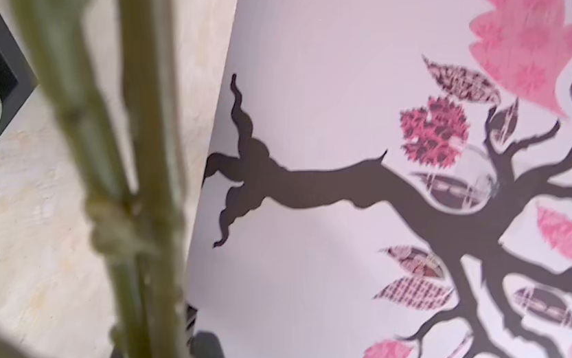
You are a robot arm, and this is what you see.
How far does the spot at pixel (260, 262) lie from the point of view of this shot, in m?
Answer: 0.738 meters from the camera.
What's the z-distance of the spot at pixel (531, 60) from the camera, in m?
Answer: Approximately 0.652 meters.
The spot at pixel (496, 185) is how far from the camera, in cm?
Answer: It's about 67.1 centimeters away.
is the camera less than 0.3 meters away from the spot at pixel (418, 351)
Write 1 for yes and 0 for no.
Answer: 0
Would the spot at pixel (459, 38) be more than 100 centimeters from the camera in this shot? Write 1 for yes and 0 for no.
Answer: 0
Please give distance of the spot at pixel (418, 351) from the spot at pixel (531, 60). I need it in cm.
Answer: They're about 37.1 centimeters apart.
